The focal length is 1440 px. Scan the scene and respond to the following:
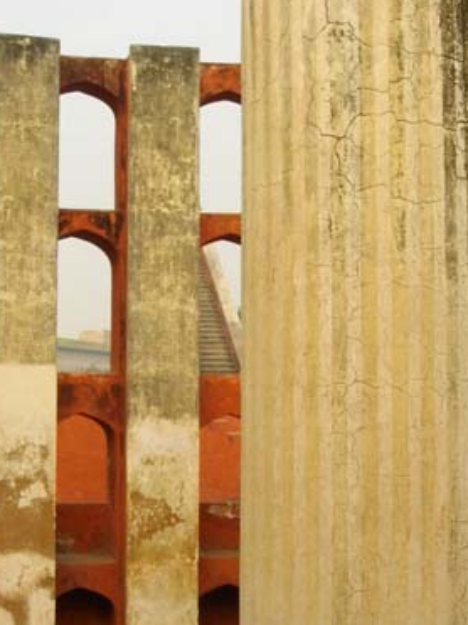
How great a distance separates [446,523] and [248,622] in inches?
43.0

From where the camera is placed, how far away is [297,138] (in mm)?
6746

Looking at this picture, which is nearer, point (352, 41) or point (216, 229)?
point (352, 41)

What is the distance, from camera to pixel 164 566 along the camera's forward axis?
1318cm

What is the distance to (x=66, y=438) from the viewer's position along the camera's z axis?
1835 centimetres

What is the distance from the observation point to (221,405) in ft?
46.1

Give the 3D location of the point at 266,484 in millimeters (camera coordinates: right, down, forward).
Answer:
(155, 813, 6799)

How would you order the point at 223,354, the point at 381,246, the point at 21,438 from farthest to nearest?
1. the point at 223,354
2. the point at 21,438
3. the point at 381,246

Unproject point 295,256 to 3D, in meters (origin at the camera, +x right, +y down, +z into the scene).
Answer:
(0.28, -0.26, 6.70)

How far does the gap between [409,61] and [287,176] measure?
76 centimetres

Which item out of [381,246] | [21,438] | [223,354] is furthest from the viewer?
[223,354]

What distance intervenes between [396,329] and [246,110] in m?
1.37

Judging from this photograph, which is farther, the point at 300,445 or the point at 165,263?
the point at 165,263

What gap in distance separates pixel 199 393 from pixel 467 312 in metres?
7.11

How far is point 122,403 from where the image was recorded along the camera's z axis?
13585mm

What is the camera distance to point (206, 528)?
14662 mm

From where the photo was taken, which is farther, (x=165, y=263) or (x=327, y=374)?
(x=165, y=263)

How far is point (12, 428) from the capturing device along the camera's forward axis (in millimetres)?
12966

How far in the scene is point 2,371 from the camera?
13.0 m

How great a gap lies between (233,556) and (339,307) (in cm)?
784

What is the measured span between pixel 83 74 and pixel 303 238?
7558 millimetres

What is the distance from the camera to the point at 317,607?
21.6ft

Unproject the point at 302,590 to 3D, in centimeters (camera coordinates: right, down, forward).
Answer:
(32, 129, 664)
